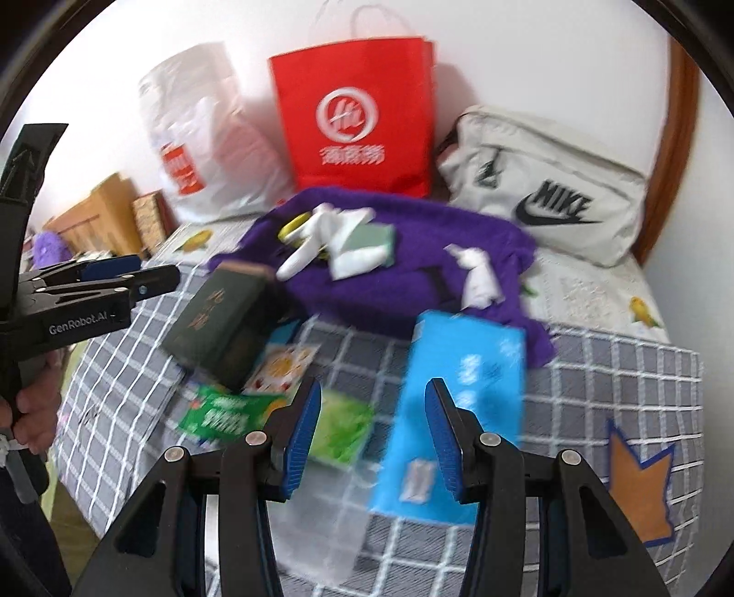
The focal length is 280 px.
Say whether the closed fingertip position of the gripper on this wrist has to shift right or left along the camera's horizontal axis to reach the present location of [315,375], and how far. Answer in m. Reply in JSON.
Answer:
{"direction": "left", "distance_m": 0.054}

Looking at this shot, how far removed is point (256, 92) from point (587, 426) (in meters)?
0.73

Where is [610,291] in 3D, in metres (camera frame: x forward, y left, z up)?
(0.301, -0.344, 0.030)

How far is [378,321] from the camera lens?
268mm

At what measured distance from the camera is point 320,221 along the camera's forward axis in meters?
0.30

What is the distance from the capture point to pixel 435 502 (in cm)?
13.5

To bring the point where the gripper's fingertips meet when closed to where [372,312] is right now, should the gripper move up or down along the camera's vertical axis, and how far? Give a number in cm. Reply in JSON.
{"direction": "up", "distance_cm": 3.6}

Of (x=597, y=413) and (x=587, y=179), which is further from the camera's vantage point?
(x=587, y=179)

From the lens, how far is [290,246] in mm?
345

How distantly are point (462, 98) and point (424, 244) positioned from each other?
292mm

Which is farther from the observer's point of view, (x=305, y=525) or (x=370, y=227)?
(x=370, y=227)

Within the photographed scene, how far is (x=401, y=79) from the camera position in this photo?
273 millimetres

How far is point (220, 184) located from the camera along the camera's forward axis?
1.232 feet

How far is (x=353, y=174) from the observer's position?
405mm

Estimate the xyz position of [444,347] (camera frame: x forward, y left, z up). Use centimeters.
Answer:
(20.2, -5.3, -2.5)

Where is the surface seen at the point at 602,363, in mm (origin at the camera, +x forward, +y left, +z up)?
(225, -246, -55)

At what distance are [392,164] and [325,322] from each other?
25.6 centimetres

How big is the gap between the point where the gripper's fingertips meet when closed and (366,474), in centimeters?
11.3

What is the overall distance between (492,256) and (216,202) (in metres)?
0.44

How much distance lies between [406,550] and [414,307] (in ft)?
0.76

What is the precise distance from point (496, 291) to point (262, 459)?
280mm

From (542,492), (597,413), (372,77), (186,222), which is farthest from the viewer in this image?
(186,222)

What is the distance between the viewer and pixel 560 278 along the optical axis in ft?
1.05

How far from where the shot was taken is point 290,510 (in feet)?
0.58

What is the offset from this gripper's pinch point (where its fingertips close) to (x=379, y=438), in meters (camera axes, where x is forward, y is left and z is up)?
(0.087, -0.005, -0.067)

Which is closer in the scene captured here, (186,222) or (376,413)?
(376,413)

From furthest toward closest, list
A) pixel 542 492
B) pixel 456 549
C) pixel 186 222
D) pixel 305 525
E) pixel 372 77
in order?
1. pixel 186 222
2. pixel 372 77
3. pixel 305 525
4. pixel 456 549
5. pixel 542 492
